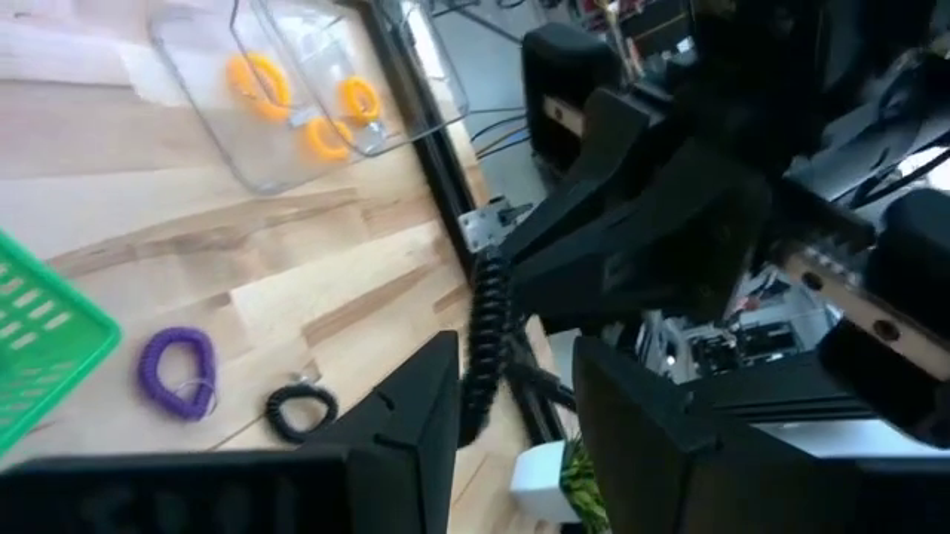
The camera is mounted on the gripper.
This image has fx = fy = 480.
### Along the approach direction, how far must the gripper still advance to reach the black spring keychain @ x=305, y=390? Give it in inches. Digits only.
7.8

### Gripper needs to go left or right to reach the black spring keychain @ x=305, y=390?
left

### Along the approach direction, how far must the gripper still advance to reach the purple spring keychain @ x=180, y=334? Give it in inches. Digits only.
6.2

### Left or right: which way must the jaws travel to line up with the purple spring keychain @ x=180, y=334?
left

### In the wrist cam, what up/down offset separates the end effector's pointing axis from the black spring keychain @ x=305, y=390? Give it in inches. Digits only. Positive means down.
5.6

